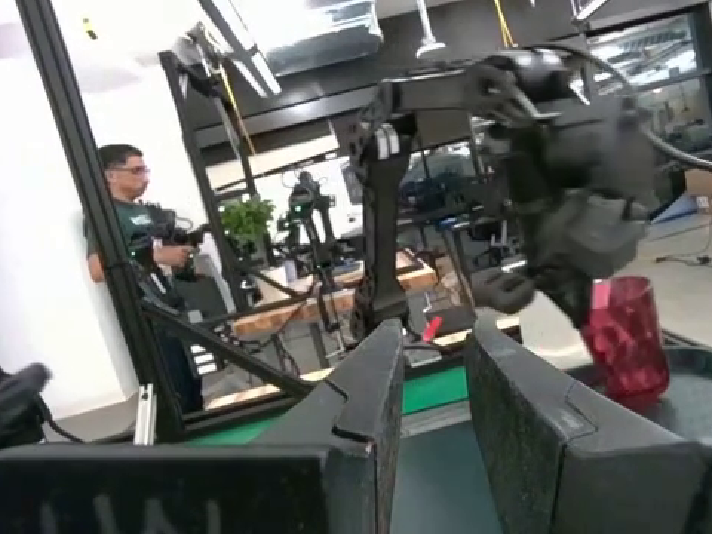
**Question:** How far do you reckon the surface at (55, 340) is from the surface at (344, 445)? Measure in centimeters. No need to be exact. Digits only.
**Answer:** 432

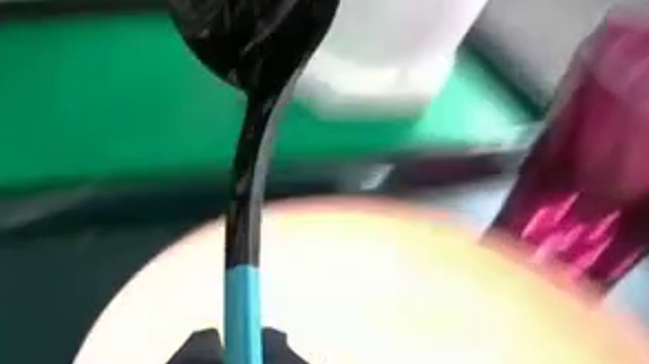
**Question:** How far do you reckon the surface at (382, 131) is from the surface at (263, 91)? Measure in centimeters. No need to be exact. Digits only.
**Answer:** 35

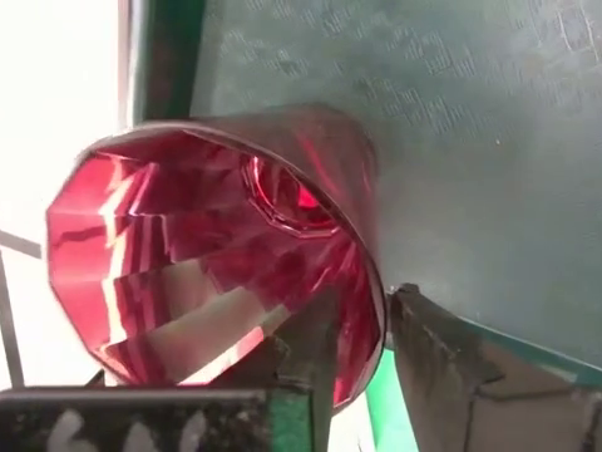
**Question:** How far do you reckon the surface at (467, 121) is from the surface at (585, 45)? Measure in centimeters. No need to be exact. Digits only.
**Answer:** 5

